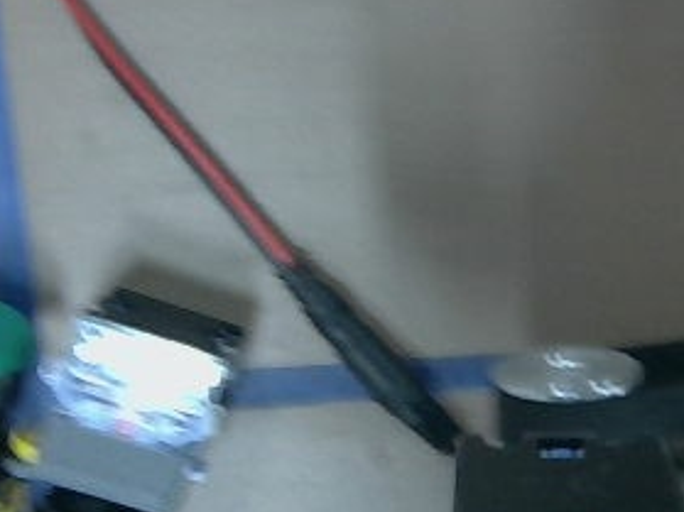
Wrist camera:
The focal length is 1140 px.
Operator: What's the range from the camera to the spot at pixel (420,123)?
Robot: 262 mm
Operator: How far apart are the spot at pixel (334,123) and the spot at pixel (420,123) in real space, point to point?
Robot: 20 mm
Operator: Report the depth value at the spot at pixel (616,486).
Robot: 142 mm
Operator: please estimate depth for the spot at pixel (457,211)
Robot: 265 mm
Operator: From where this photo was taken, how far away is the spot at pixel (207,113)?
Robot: 265 mm
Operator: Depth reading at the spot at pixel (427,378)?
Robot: 274 mm
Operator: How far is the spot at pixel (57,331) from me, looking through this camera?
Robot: 280 mm
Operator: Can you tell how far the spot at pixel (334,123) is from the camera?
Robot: 263 mm
